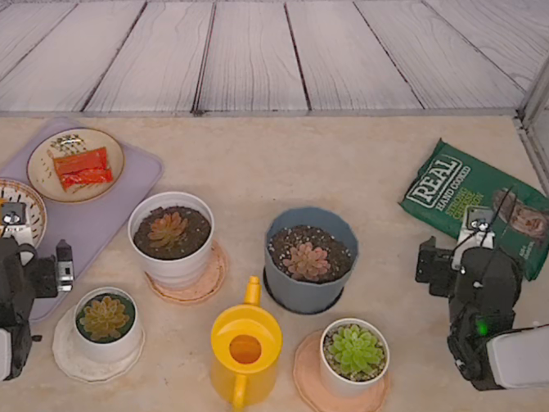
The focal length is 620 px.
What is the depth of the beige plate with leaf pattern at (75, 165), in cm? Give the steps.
Real span ≈ 18.4 cm
Opposite edges: (25, 165), (125, 165)
Span in pixels = 125 − 25 = 100 px
Distance from the camera = focal length × real span / span in pixels = 620 × 18.4 / 100 = 114.1 cm
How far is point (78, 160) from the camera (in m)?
1.13
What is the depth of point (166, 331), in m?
0.93
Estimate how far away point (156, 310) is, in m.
0.96
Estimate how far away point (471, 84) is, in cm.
122.8
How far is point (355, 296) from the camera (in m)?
0.97
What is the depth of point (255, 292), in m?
0.88
